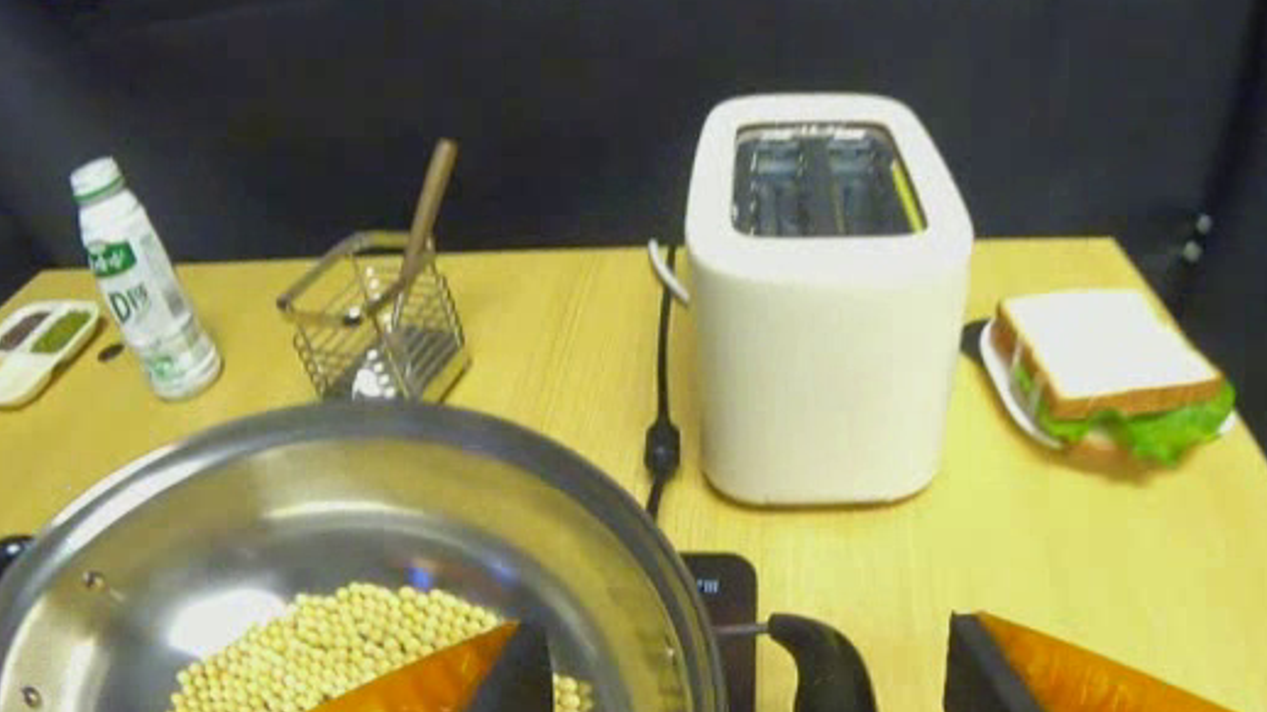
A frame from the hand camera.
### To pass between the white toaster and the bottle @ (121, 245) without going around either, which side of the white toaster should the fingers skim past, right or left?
Left.

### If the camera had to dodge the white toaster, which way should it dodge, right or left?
Left.

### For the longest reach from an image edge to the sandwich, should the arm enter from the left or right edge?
Left.

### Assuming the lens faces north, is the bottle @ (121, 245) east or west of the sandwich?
West.

